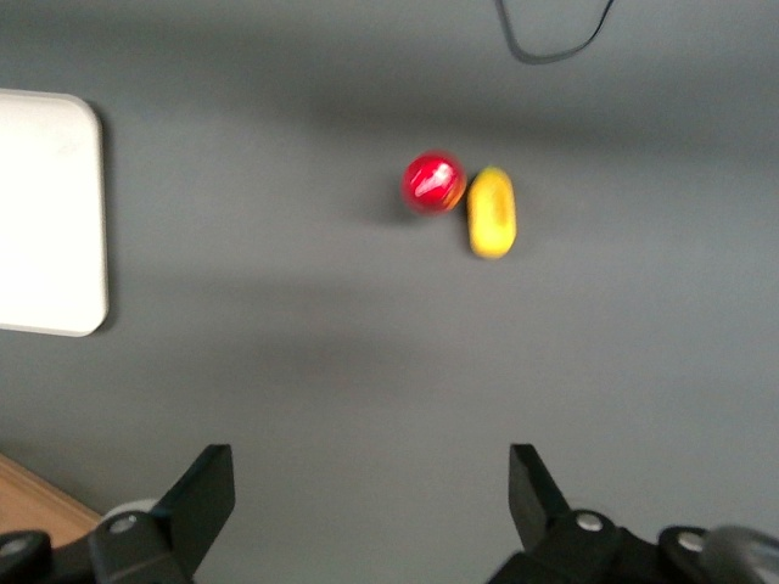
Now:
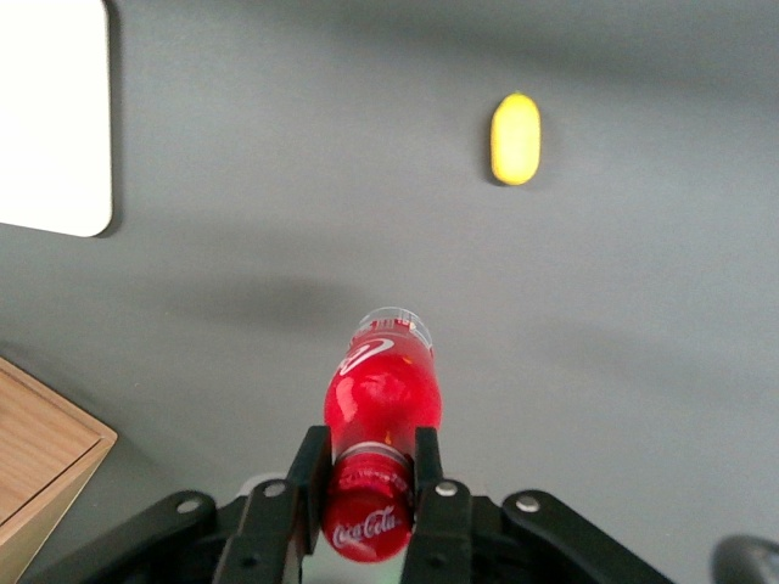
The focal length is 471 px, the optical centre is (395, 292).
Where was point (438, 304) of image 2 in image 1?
[432, 378]
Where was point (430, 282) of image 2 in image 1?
[421, 356]
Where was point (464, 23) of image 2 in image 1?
[432, 107]
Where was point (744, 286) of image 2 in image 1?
[747, 340]
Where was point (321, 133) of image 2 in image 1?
[303, 218]
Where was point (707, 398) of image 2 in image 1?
[726, 460]
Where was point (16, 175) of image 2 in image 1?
[18, 278]
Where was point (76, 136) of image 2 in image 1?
[73, 238]
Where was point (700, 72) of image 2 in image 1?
[669, 134]
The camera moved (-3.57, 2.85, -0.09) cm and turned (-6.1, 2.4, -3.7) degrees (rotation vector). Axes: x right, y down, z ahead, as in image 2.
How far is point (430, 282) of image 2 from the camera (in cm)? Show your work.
Match in image 1: (421, 356)
Lens distortion: small
Corrected for the turn = (421, 356) rotated by (6.1, -2.4, 3.7) degrees = (399, 306)
Disparity in x = 399 − 430 = -31 px
Pixels from centre = 399 − 395 = 4 px
Depth = (focal length × move right − pixels from centre × move ahead) ÷ disparity = (471 × (-3.57) − 4 × (-0.09)) ÷ (-31) = (-1681.47 − (-0.36)) ÷ (-31) = -1681.11 ÷ (-31) = 54.2 cm
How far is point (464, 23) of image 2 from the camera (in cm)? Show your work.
Match in image 1: (432, 107)
Lens distortion: small
Corrected for the turn = (432, 107) rotated by (6.1, -2.4, 3.7) degrees = (428, 49)
Disparity in x = 428 − 464 = -36 px
Pixels from centre = 428 − 395 = 33 px
Depth = (focal length × move right − pixels from centre × move ahead) ÷ disparity = (471 × (-3.57) − 33 × (-0.09)) ÷ (-36) = (-1681.47 − (-2.97)) ÷ (-36) = -1678.5 ÷ (-36) = 46.6 cm
